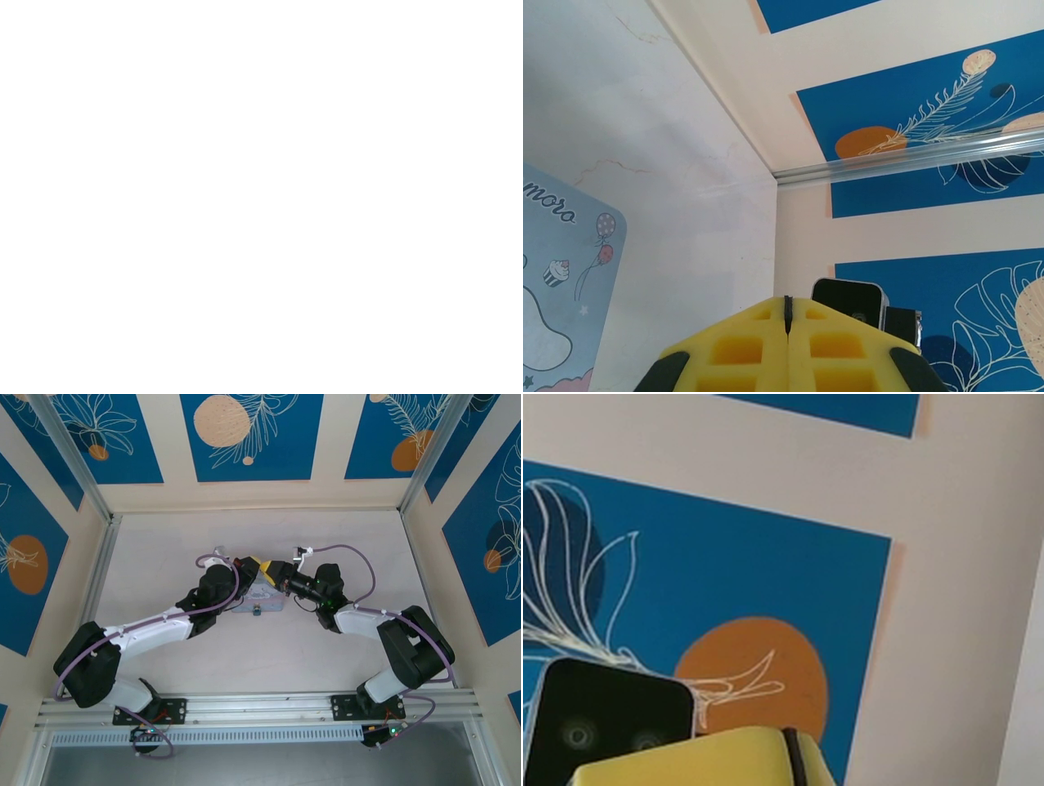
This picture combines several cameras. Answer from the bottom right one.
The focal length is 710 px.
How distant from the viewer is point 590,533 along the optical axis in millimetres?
732

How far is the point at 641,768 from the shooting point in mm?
104

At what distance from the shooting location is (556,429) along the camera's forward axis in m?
0.74

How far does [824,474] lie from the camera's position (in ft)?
2.45

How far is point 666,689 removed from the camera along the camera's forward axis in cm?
19.4

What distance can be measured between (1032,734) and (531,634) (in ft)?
1.60

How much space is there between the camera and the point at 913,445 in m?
0.75

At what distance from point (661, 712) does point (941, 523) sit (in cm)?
59.4

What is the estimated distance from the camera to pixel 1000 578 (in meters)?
0.73

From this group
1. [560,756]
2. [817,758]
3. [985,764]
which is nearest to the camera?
[817,758]

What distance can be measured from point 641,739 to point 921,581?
57.9 centimetres

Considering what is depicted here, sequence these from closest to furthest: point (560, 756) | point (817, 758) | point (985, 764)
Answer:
point (817, 758) → point (560, 756) → point (985, 764)

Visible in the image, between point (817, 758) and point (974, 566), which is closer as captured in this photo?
point (817, 758)

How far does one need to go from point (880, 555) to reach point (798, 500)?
103 millimetres

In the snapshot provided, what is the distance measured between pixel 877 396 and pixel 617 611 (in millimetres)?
348

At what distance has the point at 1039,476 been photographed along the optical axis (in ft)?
2.46

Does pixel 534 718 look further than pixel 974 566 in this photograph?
No

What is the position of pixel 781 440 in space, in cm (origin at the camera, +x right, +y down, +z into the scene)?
(-0.1, -15.3, 75.0)

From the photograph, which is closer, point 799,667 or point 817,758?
point 817,758

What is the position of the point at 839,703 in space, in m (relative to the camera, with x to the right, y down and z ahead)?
(0.057, 0.116, 0.713)

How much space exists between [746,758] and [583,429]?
0.70m

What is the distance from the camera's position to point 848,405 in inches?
29.80

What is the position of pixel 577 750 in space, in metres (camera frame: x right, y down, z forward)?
(-0.051, 0.040, 0.177)
